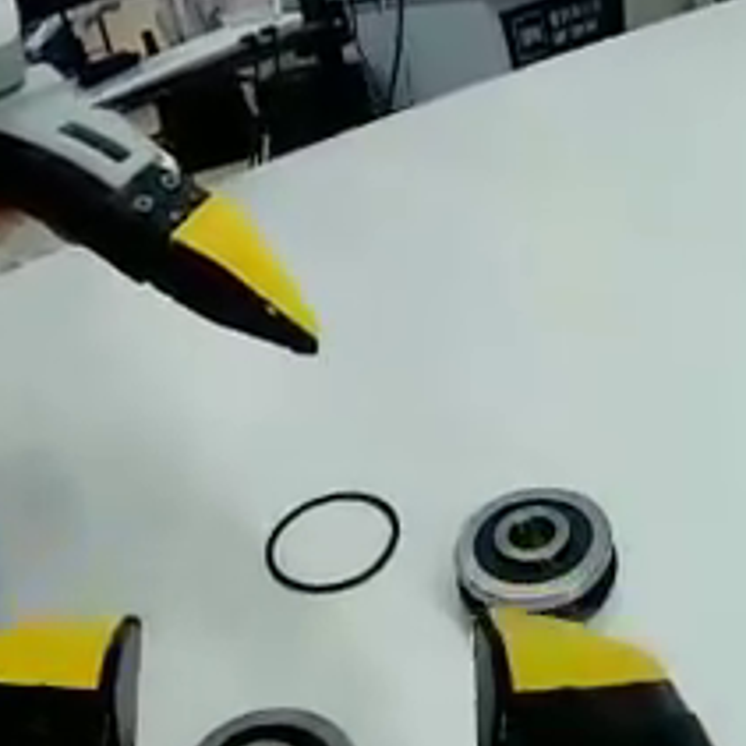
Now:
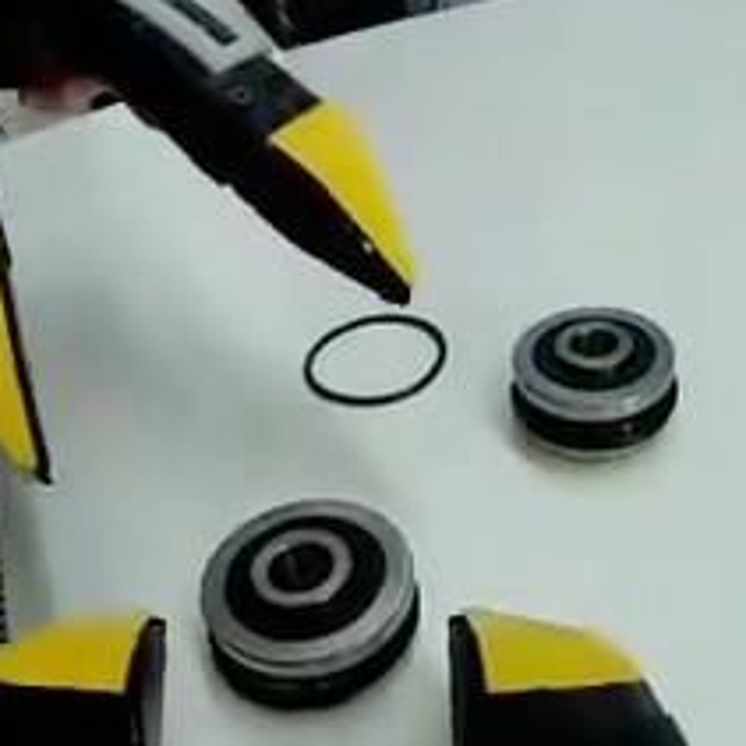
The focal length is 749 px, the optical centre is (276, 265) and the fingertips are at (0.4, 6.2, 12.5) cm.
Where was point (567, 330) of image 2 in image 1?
[507, 518]
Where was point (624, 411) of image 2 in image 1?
[564, 598]
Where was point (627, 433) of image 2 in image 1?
[571, 613]
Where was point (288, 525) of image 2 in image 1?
[248, 734]
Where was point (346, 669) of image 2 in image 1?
out of view
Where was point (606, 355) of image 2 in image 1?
[544, 545]
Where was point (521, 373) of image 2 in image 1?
[465, 567]
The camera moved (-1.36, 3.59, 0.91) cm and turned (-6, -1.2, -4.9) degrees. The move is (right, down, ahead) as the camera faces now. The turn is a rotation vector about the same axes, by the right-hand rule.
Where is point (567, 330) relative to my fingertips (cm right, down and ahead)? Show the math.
Match in image 1: (507, 518)
Lens distortion: too large to triangulate
Estimated depth ≈ 17.7 cm
Right of the camera ≈ 7.3 cm
Down from the camera ≈ 1.6 cm
Offset = (right, down, depth) - fingertips = (7.3, 1.6, 17.7) - (0.4, 6.2, 12.5) = (6.9, -4.6, 5.2) cm
Between the fingers? no
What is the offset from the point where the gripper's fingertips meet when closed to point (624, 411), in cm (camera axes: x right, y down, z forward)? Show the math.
Match in image 1: (564, 598)
Lens distortion: too large to triangulate
Estimated depth ≈ 15.4 cm
Right of the camera ≈ 7.8 cm
Down from the camera ≈ 3.3 cm
Offset = (right, down, depth) - fingertips = (7.8, 3.3, 15.4) - (0.4, 6.2, 12.5) = (7.4, -2.9, 2.9) cm
Between the fingers? no
